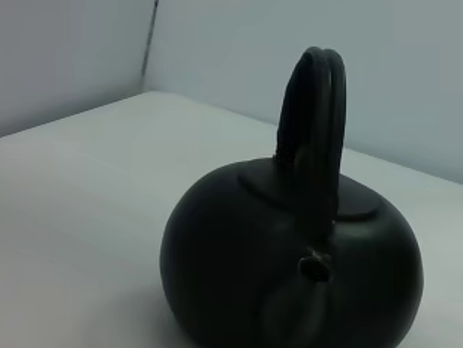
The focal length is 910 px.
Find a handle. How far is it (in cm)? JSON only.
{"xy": [312, 164], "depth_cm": 42.1}
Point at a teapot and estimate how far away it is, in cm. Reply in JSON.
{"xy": [292, 273], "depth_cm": 41.5}
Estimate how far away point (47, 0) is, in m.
0.713
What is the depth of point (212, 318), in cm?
43.8
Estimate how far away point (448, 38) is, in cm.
83.6
